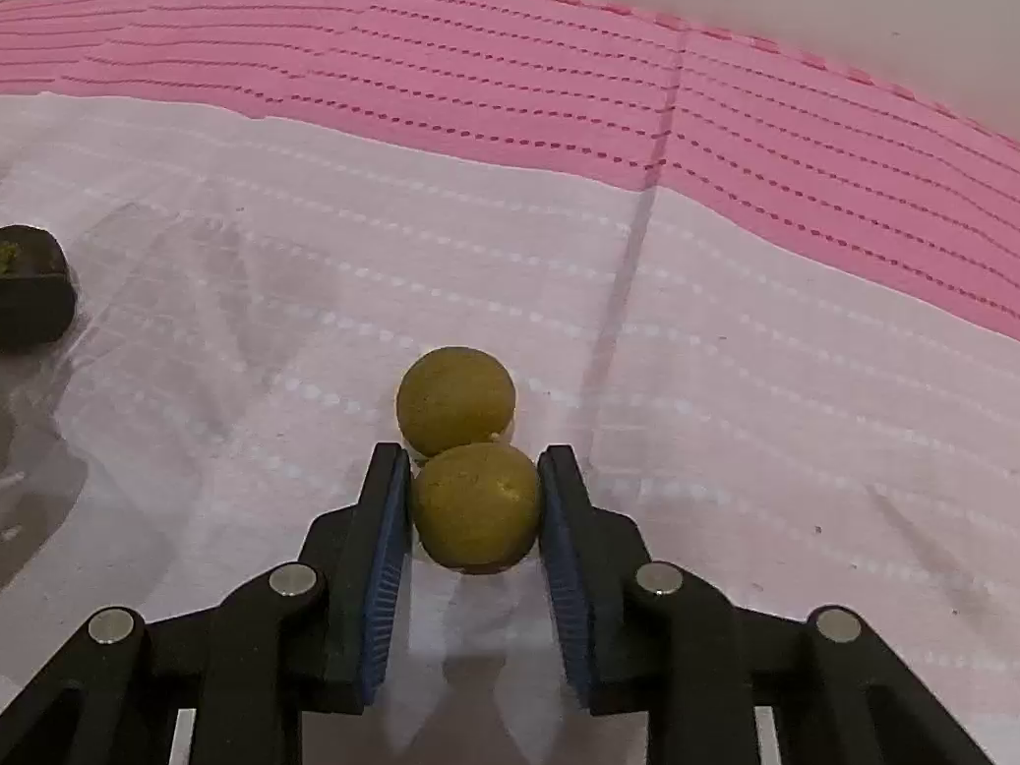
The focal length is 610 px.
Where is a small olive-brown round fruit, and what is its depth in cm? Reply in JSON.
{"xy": [458, 392], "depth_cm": 11.9}
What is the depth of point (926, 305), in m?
0.16
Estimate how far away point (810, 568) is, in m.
0.11
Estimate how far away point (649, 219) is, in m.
0.17
